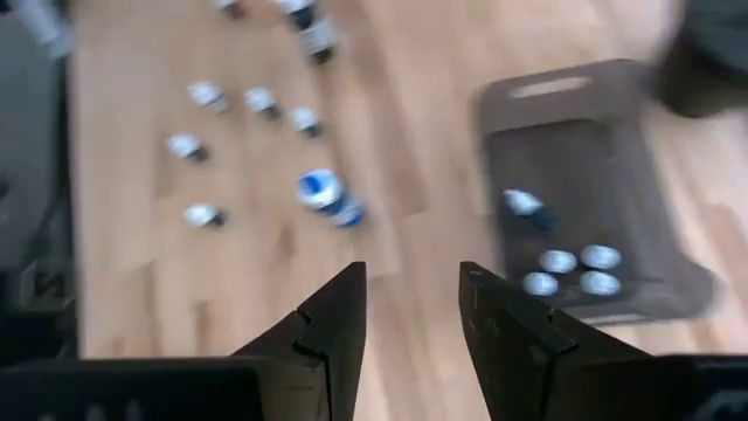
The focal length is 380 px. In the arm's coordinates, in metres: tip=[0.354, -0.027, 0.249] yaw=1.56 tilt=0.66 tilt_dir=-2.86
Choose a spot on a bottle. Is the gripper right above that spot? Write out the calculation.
Bottle: at (323, 194)
Spot straight below the gripper: (451, 304)
Gap right in the picture ≈ -0.090 m
Gap up in the picture ≈ 0.080 m
Picture right, in the arm's axes = (cos(yaw), sin(yaw)) = (cos(1.56), sin(1.56)) = (0.011, 1.000)
Picture up, in the arm's axes = (-sin(yaw), cos(yaw)) = (-1.000, 0.011)
Move = gap right · picture right + gap up · picture up = -0.090 · (0.011, 1.000) + 0.080 · (-1.000, 0.011) = (-0.081, -0.089) m
Target = tip + move = (0.354, -0.027) + (-0.081, -0.089) = (0.273, -0.116) m
Distance to move = √((-0.081)² + (-0.089)²) = 0.120 m
Lined up (within 0.02 m)? 0.120 ≥ 0.02, so no
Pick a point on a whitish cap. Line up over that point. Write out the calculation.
Whitish cap: at (541, 284)
Spot straight below the gripper: (451, 304)
Gap right in the picture ≈ 0.074 m
Gap up in the picture ≈ 0.015 m
Picture right, in the arm's axes = (cos(yaw), sin(yaw)) = (cos(1.56), sin(1.56)) = (0.011, 1.000)
Picture up, in the arm's axes = (-sin(yaw), cos(yaw)) = (-1.000, 0.011)
Move = gap right · picture right + gap up · picture up = 0.074 · (0.011, 1.000) + 0.015 · (-1.000, 0.011) = (-0.014, 0.074) m
Target = tip + move = (0.354, -0.027) + (-0.014, 0.074) = (0.340, 0.047) m
Distance to move = √((-0.014)² + 0.074²) = 0.075 m
Lined up already (within 0.02 m)? 0.075 ≥ 0.02, so no
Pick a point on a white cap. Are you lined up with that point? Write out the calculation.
White cap: at (601, 284)
Spot straight below the gripper: (451, 304)
Gap right in the picture ≈ 0.117 m
Gap up in the picture ≈ 0.013 m
Picture right, in the arm's axes = (cos(yaw), sin(yaw)) = (cos(1.56), sin(1.56)) = (0.011, 1.000)
Picture up, in the arm's axes = (-sin(yaw), cos(yaw)) = (-1.000, 0.011)
Move = gap right · picture right + gap up · picture up = 0.117 · (0.011, 1.000) + 0.013 · (-1.000, 0.011) = (-0.012, 0.117) m
Target = tip + move = (0.354, -0.027) + (-0.012, 0.117) = (0.342, 0.090) m
Distance to move = √((-0.012)² + 0.117²) = 0.118 m
Lined up (within 0.02 m)? 0.118 ≥ 0.02, so no
